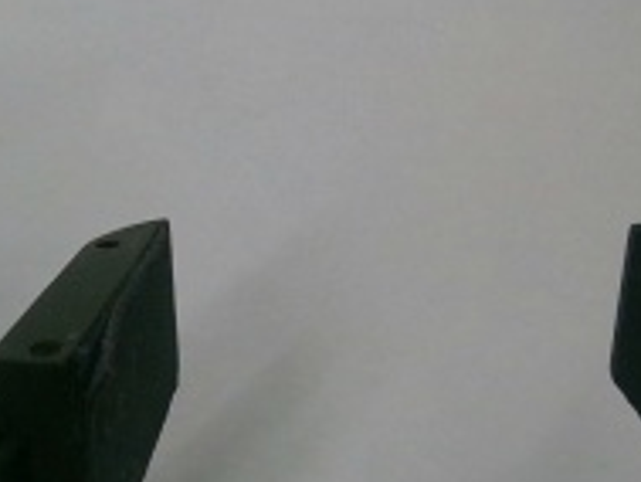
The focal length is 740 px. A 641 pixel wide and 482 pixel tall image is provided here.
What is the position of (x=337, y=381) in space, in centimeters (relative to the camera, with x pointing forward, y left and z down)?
(16.0, -0.4, 3.1)

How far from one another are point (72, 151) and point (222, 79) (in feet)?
0.15

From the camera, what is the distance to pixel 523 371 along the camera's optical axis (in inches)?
6.89

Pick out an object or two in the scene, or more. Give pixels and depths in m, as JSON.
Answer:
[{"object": "white sheet", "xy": [279, 76], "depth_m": 0.204}]

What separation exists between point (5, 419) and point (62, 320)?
0.01 m

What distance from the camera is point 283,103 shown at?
0.20 m

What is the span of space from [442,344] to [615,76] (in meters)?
0.13

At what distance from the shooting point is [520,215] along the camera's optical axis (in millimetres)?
201

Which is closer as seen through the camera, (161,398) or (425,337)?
(161,398)

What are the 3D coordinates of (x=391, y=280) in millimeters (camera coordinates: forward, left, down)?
(178, -17, 10)

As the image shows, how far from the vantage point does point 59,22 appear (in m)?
0.19

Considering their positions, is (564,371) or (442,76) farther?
(442,76)

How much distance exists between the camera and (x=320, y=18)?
0.22 metres

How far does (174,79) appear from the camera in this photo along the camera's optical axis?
19.3cm

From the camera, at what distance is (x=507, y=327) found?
0.592ft

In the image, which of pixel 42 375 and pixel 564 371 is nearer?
pixel 42 375

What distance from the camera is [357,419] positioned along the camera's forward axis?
156 millimetres
